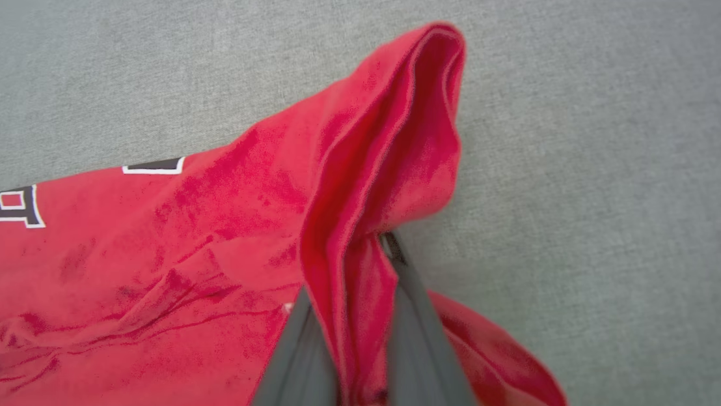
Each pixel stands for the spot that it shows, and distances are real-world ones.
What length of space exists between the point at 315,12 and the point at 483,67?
10.2cm

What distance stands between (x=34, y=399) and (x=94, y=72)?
189 millimetres

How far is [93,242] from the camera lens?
6.03 inches

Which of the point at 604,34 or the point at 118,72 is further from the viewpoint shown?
the point at 118,72

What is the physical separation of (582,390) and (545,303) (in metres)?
0.034

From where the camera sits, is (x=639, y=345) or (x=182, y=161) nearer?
(x=639, y=345)

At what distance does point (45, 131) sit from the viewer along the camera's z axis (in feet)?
0.629

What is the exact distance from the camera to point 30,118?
0.198 metres

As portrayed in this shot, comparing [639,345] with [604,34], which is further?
[604,34]

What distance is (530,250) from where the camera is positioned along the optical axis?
0.134 meters

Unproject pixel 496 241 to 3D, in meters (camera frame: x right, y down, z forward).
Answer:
(0.058, 0.016, 0.136)

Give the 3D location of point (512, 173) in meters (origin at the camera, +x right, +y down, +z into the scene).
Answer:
(0.067, -0.013, 0.142)

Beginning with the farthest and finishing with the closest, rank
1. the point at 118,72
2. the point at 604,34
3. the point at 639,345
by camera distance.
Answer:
the point at 118,72, the point at 604,34, the point at 639,345

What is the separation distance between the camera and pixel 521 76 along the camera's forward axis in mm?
154

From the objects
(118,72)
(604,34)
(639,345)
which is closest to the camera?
(639,345)

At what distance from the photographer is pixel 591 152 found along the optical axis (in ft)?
0.457

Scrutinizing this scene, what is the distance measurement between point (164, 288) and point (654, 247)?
0.205 metres

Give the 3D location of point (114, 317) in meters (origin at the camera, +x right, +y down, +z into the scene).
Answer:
(-0.113, 0.052, 0.142)

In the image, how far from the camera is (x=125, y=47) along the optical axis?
0.666ft

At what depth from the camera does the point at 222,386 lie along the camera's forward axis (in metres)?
0.130

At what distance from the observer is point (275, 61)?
0.177 m

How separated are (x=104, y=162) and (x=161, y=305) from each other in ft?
0.316

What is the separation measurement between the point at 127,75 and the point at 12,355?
0.162 meters
